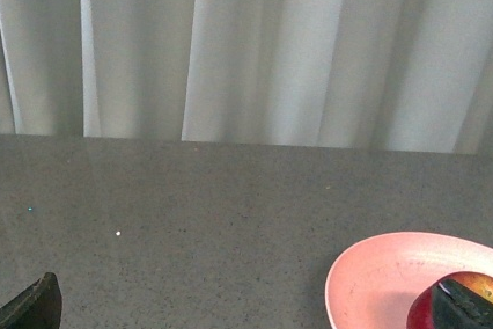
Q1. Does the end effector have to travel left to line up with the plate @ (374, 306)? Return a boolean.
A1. false

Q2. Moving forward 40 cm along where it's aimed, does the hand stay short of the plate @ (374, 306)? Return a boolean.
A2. false

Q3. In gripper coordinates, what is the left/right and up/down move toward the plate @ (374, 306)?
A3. right by 15.3 cm, then down by 23.2 cm

